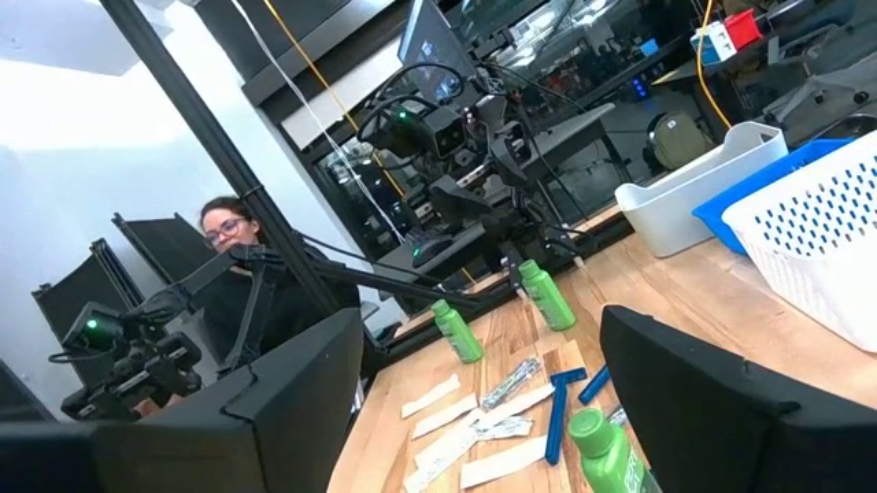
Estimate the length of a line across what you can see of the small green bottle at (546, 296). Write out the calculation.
True span: about 10.0 cm
Edge pixels: (524, 262), (566, 327)
Apparent span = sqrt((566 - 524)^2 + (327 - 262)^2) = 77 px
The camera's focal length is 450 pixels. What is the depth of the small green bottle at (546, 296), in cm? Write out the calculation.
Depth = focal length * true span / apparent span = 450 * 10.0 / 77 = 58.4 cm
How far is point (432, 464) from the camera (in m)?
0.470
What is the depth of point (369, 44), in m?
3.444
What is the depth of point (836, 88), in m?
2.958
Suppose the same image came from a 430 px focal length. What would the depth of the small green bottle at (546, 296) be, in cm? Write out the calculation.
Depth = focal length * true span / apparent span = 430 * 10.0 / 77 = 55.8 cm
